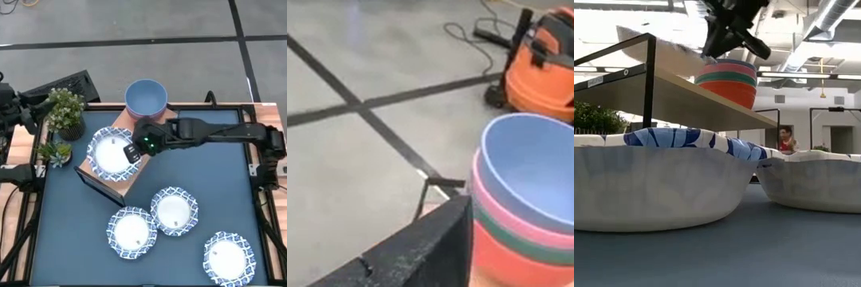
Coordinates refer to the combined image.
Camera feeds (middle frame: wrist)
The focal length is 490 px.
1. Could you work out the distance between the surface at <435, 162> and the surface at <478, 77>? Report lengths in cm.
87.9 cm
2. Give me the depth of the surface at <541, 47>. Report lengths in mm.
2291 mm
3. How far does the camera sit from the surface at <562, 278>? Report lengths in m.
0.408 m
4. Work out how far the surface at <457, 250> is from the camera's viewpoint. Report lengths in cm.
9.1 cm
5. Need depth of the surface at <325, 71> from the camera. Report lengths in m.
2.458 m
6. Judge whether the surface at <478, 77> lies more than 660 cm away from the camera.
Nope
